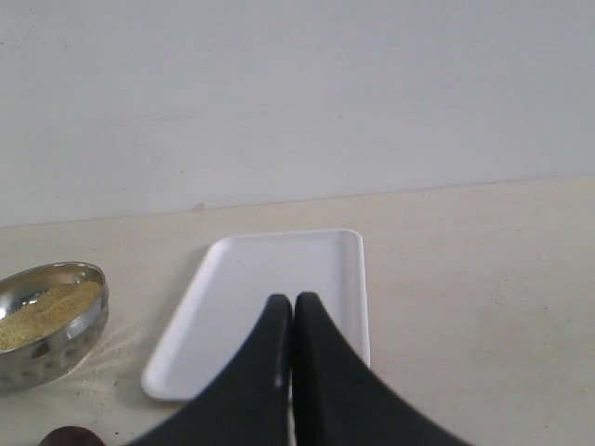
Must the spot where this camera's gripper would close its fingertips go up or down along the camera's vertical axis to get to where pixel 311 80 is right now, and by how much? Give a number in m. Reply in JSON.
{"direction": "up", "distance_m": 0.198}

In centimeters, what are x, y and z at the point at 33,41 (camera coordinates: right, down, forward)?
(-34.6, -21.5, 61.3)

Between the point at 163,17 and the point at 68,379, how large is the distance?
435 mm

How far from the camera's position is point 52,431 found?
369mm

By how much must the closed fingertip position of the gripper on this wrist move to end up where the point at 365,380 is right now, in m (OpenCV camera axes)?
(0.012, -0.002, -0.042)

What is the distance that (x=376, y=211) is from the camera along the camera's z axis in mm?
645

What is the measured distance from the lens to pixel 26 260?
64.4cm

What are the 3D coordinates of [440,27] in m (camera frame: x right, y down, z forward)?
(0.182, -0.220, 0.578)

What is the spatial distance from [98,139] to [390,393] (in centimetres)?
68.9

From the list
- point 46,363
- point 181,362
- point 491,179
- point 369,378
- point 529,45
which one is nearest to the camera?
point 369,378

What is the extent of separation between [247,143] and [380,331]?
354 millimetres

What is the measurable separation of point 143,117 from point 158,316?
0.306m

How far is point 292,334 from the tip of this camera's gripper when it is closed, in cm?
2.6

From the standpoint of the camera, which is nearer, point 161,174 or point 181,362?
point 181,362

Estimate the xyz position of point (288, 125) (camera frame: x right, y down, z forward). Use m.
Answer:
(-0.009, -0.111, 0.654)

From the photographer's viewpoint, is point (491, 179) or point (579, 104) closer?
point (579, 104)

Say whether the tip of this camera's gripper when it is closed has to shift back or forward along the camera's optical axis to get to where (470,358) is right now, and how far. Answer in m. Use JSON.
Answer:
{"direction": "forward", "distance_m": 0.263}

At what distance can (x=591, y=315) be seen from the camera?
41.0 cm

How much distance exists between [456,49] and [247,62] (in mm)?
270

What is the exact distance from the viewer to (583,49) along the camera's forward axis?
0.583m

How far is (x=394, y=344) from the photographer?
407 millimetres

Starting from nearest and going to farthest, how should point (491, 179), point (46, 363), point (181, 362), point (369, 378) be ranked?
1. point (369, 378)
2. point (46, 363)
3. point (181, 362)
4. point (491, 179)

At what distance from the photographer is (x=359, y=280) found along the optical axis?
0.492 metres

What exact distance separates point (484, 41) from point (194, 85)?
38.3cm

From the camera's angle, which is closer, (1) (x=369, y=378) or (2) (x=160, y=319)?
(1) (x=369, y=378)

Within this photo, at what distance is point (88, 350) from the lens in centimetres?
43.0

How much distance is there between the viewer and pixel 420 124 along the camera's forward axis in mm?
641
